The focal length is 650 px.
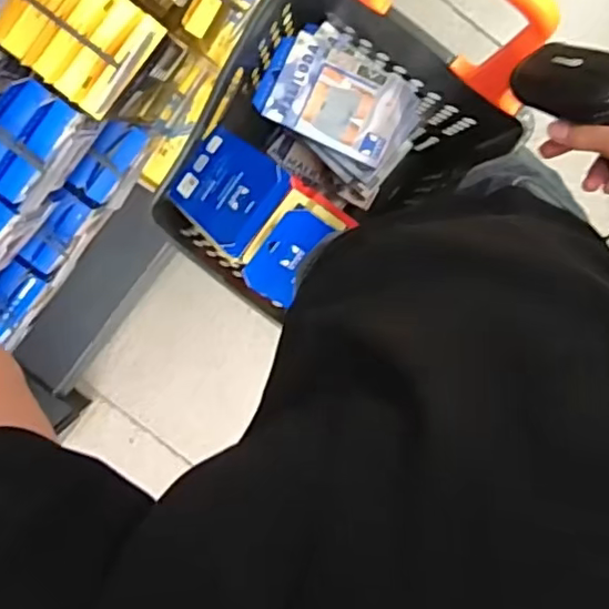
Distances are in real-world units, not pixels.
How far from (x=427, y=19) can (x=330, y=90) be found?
60.6 cm

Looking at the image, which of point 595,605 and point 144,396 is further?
point 144,396

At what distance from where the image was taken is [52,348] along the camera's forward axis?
1324mm

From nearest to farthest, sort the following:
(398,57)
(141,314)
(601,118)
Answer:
1. (601,118)
2. (398,57)
3. (141,314)

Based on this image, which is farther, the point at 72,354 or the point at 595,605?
the point at 72,354

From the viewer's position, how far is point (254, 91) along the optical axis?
3.179 ft

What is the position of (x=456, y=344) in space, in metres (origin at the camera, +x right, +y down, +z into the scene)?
(0.076, 0.020, 0.327)

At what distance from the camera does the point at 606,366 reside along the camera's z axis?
0.295 m

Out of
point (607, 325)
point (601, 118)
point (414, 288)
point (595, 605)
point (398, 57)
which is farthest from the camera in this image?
point (398, 57)

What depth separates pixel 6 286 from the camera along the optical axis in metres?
1.041

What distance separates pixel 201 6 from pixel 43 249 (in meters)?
0.457

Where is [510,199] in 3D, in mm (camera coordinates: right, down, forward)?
(190, -97, 590)

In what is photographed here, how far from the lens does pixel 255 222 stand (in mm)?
873

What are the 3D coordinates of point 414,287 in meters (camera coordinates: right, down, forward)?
(0.065, -0.010, 0.385)

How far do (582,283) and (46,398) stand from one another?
1266 mm

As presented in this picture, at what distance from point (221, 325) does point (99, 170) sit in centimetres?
58.5

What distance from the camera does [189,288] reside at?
4.886 ft

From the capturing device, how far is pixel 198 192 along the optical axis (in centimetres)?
94.4

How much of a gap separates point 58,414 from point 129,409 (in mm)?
177

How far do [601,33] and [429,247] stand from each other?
1193mm

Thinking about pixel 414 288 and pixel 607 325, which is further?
pixel 414 288

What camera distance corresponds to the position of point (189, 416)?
5.105ft

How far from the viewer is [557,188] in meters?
0.669
